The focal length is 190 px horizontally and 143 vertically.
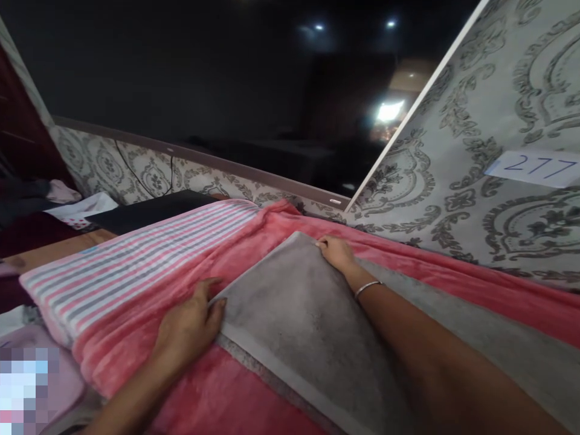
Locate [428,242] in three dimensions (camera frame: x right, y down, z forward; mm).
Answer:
(385, 93, 585)

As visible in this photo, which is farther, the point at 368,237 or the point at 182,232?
the point at 368,237

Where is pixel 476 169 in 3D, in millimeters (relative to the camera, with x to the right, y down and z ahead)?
(393, -133, 454)

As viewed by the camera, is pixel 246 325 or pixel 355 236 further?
pixel 355 236

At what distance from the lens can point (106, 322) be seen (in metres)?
0.253

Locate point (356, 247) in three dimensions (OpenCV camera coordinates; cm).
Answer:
(17.7, 10.8, 54.9)

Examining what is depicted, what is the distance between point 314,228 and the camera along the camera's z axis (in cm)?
55.4

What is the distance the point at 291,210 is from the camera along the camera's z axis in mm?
588

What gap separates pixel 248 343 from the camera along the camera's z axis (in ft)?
0.857

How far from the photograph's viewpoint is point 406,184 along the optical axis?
51.4 centimetres

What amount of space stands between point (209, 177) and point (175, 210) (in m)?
0.211

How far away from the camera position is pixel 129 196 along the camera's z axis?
40.74 inches

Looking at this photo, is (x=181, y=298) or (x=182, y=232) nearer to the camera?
(x=181, y=298)

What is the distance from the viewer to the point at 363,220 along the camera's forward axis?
61.0 cm

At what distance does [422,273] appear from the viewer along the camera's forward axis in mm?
508

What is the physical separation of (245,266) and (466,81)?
1.968 ft

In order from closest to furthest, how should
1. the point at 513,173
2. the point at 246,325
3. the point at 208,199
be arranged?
the point at 246,325 < the point at 513,173 < the point at 208,199

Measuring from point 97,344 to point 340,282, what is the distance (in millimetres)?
382

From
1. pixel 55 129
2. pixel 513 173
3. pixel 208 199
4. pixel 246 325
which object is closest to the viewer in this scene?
pixel 246 325

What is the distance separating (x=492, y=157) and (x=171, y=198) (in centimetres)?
86.8

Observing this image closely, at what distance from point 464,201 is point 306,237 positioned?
15.27 inches

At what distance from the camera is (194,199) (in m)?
0.687

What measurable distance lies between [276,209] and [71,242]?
0.478 m
